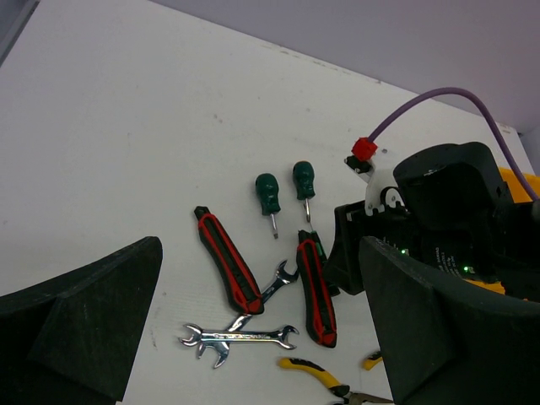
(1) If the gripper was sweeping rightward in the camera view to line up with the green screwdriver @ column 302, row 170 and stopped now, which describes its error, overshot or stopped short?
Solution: stopped short
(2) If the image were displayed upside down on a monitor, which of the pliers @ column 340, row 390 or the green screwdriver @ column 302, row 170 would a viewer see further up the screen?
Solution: the pliers
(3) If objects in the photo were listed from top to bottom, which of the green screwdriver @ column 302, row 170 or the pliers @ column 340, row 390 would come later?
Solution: the pliers
